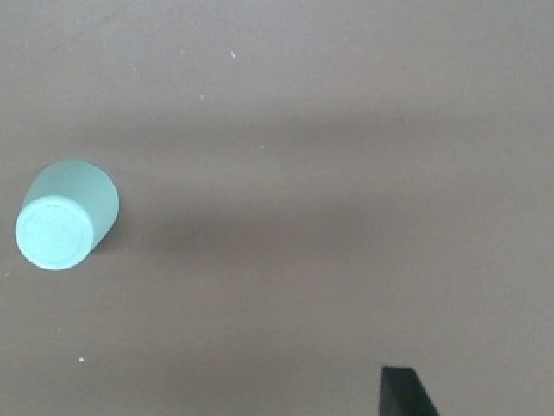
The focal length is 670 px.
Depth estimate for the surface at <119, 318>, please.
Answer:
58.9cm
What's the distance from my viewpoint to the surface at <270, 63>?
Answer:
53.7cm
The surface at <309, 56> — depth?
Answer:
53.8cm
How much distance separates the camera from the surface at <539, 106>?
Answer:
56.7cm
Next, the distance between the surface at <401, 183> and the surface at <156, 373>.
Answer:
27.3cm
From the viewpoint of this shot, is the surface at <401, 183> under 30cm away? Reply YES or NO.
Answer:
NO
